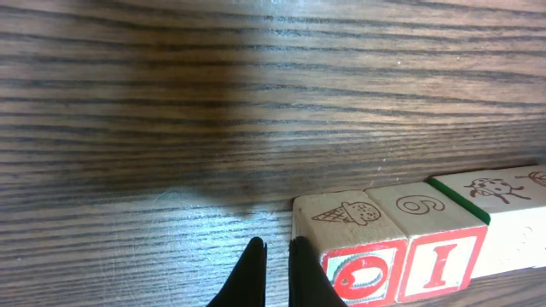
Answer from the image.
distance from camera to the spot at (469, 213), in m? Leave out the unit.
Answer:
0.10
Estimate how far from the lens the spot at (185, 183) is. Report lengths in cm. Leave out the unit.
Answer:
10
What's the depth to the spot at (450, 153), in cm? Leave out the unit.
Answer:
11
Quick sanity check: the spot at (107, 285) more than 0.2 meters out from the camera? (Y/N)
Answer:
N
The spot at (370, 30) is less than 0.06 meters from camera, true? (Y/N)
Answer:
N
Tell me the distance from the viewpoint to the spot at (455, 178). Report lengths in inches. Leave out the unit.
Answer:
5
